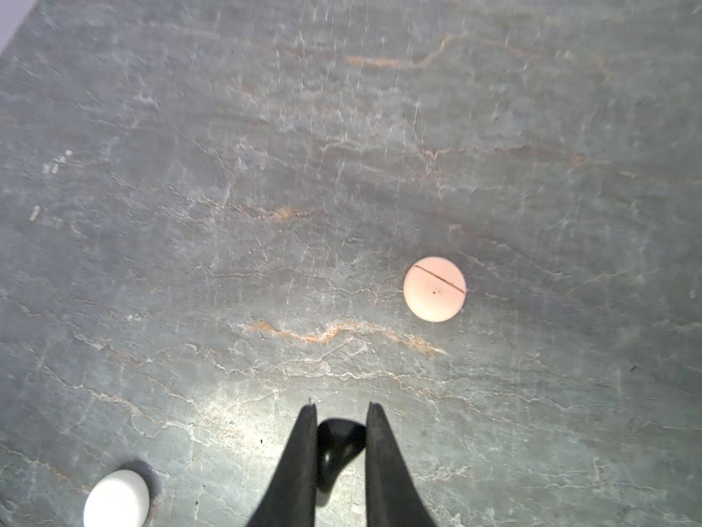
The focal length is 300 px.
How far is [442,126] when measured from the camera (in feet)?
0.934

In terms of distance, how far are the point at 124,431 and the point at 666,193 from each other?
51.2 centimetres

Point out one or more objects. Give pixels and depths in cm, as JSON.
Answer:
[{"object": "black earbud", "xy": [336, 445], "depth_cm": 9.5}]

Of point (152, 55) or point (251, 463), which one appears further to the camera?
point (152, 55)

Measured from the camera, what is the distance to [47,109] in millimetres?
318

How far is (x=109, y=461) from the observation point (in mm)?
257

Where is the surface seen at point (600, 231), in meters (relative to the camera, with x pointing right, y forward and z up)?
(0.213, 0.262, 0.026)

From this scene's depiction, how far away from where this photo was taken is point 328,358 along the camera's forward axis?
0.259 meters

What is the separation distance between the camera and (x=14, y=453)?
263 mm

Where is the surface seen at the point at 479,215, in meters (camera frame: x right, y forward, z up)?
(0.115, 0.270, 0.041)

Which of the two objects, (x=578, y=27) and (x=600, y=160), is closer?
(x=600, y=160)

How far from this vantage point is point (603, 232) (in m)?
0.261

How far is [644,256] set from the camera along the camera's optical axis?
0.257 m

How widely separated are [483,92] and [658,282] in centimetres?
21.2

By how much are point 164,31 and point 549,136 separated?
425 mm

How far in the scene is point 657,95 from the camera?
0.277m

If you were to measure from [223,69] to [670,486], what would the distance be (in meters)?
0.518

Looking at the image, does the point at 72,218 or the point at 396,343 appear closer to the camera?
the point at 396,343
